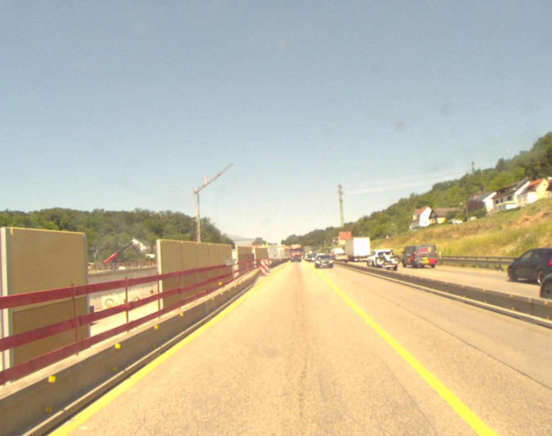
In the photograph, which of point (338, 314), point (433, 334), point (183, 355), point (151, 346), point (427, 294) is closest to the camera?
point (151, 346)

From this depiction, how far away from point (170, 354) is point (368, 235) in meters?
67.1

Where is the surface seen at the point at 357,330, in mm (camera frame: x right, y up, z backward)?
(1702, -2348, -9453)

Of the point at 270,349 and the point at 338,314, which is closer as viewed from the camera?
the point at 270,349

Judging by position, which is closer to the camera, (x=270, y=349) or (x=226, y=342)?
(x=270, y=349)

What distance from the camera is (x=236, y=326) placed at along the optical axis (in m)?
10.7

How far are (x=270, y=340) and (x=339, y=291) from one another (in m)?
10.1

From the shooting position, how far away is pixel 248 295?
61.7 feet

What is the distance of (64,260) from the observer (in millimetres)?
16956

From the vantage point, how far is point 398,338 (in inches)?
331

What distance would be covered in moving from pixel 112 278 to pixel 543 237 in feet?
200

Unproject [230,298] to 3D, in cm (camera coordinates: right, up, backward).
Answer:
(-144, -265, -1514)

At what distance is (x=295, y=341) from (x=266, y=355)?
3.86 feet

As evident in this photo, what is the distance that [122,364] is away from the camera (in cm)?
605

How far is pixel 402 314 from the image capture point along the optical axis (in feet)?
37.8

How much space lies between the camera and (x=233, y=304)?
1546 centimetres

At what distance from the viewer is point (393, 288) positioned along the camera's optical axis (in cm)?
1931

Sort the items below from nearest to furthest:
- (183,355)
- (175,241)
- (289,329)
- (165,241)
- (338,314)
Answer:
1. (183,355)
2. (289,329)
3. (338,314)
4. (165,241)
5. (175,241)

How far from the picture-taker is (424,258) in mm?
35968

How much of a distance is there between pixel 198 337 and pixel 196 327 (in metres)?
0.56

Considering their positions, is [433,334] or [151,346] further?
[433,334]

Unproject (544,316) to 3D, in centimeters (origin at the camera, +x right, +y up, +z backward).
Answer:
(508, -186, -846)

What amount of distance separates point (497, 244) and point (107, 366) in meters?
42.4
